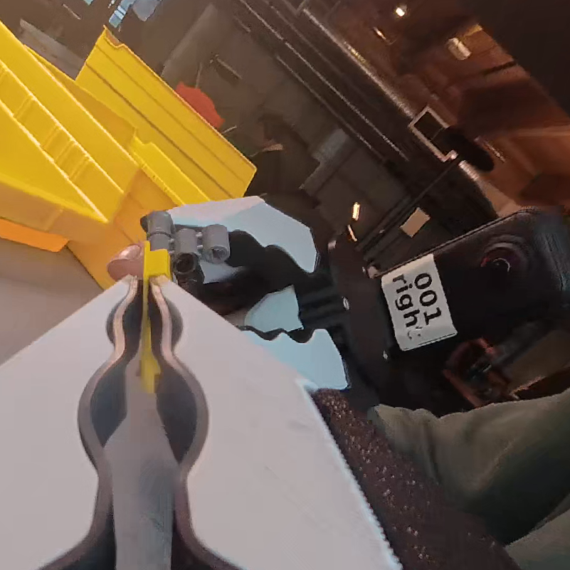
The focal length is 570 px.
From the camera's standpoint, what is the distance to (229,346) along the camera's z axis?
0.108 metres

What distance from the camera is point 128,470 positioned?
11.64 inches

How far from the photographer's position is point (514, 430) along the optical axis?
0.413m

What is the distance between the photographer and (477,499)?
402 millimetres
